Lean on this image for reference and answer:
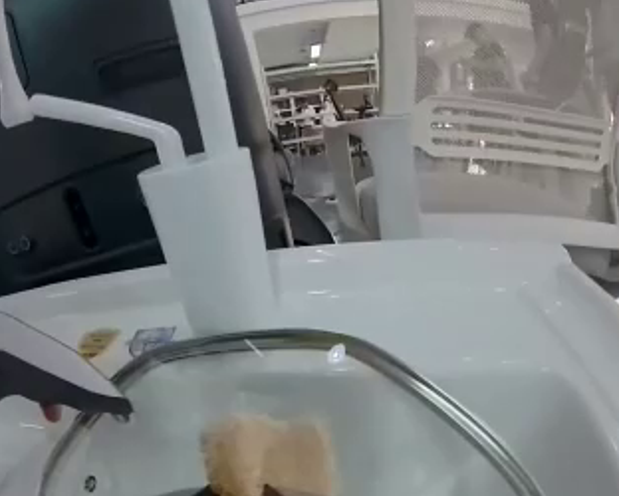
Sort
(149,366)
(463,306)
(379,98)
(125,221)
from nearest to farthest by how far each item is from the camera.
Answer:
(149,366) < (463,306) < (125,221) < (379,98)

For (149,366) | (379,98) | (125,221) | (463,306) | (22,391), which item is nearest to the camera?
(22,391)

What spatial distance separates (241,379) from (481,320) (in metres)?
0.156

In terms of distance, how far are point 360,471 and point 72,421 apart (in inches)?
8.14

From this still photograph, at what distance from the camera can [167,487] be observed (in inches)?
6.60

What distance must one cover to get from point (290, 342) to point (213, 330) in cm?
4.5

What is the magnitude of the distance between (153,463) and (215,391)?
0.097 metres

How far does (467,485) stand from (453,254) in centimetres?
17.2

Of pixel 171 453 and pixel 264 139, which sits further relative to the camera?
pixel 264 139

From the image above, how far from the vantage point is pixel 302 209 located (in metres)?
1.474

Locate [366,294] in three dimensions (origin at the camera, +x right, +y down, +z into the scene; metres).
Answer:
(0.038, 0.030, 0.199)

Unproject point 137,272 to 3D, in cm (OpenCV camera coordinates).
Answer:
(-15.1, 1.6, 23.7)

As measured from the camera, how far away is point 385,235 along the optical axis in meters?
0.449

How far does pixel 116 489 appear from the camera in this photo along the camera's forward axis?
0.484 feet

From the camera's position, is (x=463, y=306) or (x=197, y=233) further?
(x=463, y=306)

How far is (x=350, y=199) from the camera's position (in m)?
0.718

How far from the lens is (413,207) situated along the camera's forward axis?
43.4 centimetres

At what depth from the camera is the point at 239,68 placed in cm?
39.0

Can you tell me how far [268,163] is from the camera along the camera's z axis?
1.571 feet

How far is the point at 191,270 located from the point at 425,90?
41.9 centimetres

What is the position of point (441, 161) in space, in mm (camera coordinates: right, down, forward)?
(194, -131, 450)

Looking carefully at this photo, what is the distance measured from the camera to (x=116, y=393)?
0.368ft

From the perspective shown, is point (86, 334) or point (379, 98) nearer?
point (86, 334)
